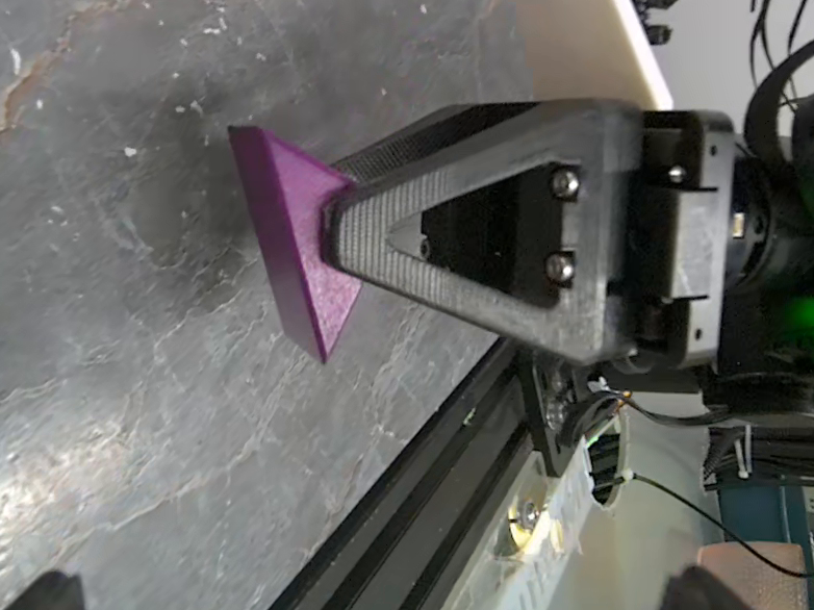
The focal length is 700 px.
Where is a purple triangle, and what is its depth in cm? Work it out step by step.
Location: (287, 184)
Opposite edges: (285, 142), (338, 335)
Apparent size = √((338 − 285)² + (335 − 142)²) = 200 px
Real size ≈ 4.5 cm
Depth = focal length × real size ÷ apparent size = 700 × 4.5 ÷ 200 = 15.8 cm
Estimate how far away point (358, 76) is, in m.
0.276
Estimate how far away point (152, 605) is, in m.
0.175
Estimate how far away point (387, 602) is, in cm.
25.1
